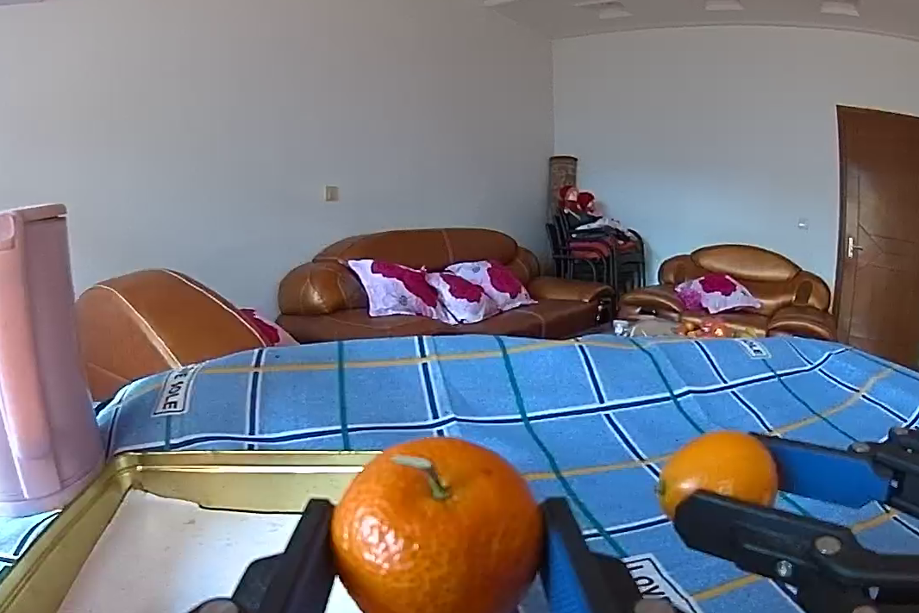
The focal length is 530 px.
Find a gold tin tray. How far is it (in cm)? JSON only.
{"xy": [21, 566], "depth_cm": 18.2}
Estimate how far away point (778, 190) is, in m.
3.324
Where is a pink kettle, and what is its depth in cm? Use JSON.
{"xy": [9, 359], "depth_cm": 24.3}
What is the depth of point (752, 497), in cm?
13.3
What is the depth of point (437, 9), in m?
3.119
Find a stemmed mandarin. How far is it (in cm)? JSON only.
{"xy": [437, 537], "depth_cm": 9.4}
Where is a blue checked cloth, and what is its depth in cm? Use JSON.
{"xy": [625, 410], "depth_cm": 45.9}
